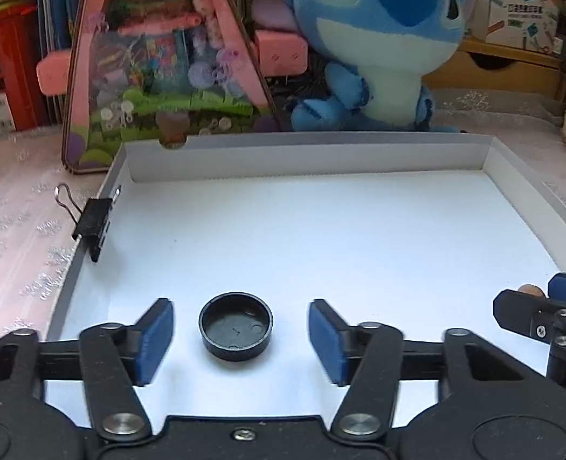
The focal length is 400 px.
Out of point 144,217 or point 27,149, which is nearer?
point 144,217

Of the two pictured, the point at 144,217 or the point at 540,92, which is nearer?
the point at 144,217

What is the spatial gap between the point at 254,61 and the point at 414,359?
0.242 m

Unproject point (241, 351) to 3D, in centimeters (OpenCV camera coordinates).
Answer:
(-1.7, 5.3, 16.7)

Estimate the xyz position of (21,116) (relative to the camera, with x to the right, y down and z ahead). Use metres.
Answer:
(-0.262, -0.113, 0.332)

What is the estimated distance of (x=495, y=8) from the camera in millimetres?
358

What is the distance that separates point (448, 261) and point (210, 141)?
17.9cm

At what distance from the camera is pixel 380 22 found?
25.6 cm

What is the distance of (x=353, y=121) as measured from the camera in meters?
0.303

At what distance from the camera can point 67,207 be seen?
253 mm

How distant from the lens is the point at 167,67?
273mm

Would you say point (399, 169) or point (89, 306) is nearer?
point (89, 306)

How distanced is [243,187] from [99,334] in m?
0.198

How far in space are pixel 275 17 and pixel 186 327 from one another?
261 mm

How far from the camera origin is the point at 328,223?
0.832 feet

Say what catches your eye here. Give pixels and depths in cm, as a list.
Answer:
- white tray (354, 156): 29.4 cm
- black cap (236, 326): 18.2 cm

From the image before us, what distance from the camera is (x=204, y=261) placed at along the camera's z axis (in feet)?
0.730

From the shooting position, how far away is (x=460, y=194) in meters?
0.285
